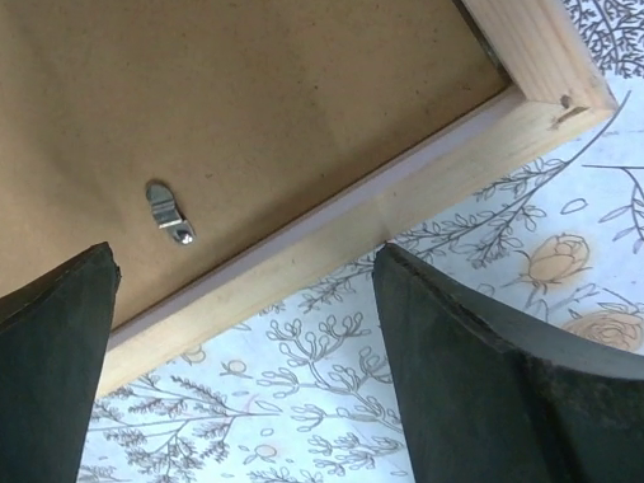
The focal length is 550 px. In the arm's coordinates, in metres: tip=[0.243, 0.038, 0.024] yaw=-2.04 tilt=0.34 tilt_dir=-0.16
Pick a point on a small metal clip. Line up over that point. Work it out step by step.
Small metal clip: pixel (168, 217)
Where the gripper would land: (250, 217)
Offset right in the picture ≈ -0.025 m
Offset up in the picture ≈ -0.001 m
Picture right, in the arm's axes = (cos(yaw), sin(yaw)) = (cos(-2.04), sin(-2.04)) = (-0.452, -0.892)
Picture up, in the arm's axes = (-sin(yaw), cos(yaw)) = (0.892, -0.452)
Move = offset right * picture right + offset up * picture up = -0.025 * (-0.452, -0.892) + (-0.001) * (0.892, -0.452) = (0.010, 0.023) m
Target = tip + move = (0.243, 0.038) + (0.010, 0.023) = (0.253, 0.061) m
Distance to move = sqrt(0.010^2 + 0.023^2) = 0.025 m
Lined up before the move (within 0.02 m)? 0.025 >= 0.02, so no
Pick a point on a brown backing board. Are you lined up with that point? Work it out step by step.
Brown backing board: pixel (0, 48)
Where the gripper would land: (250, 217)
Offset right in the picture ≈ -0.065 m
Offset up in the picture ≈ 0.050 m
Picture right, in the arm's axes = (cos(yaw), sin(yaw)) = (cos(-2.04), sin(-2.04)) = (-0.452, -0.892)
Picture up, in the arm's axes = (-sin(yaw), cos(yaw)) = (0.892, -0.452)
Move = offset right * picture right + offset up * picture up = -0.065 * (-0.452, -0.892) + 0.050 * (0.892, -0.452) = (0.074, 0.035) m
Target = tip + move = (0.243, 0.038) + (0.074, 0.035) = (0.317, 0.073) m
Distance to move = sqrt(0.074^2 + 0.035^2) = 0.082 m
Lined up (within 0.02 m)? 0.082 >= 0.02, so no
